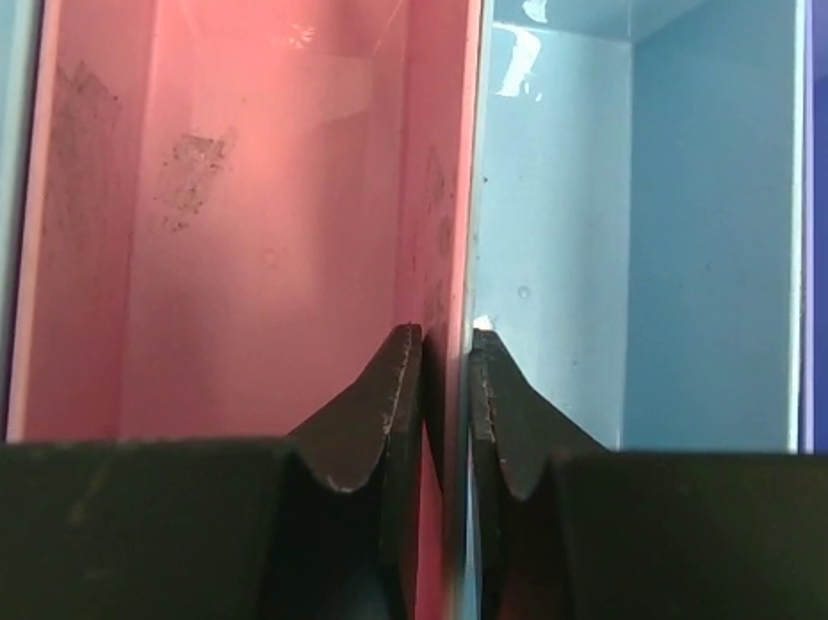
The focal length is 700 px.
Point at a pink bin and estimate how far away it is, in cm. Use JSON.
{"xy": [253, 113], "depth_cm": 19.2}
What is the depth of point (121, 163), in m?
0.17
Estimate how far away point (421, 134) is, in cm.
17.7
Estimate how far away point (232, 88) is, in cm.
19.2
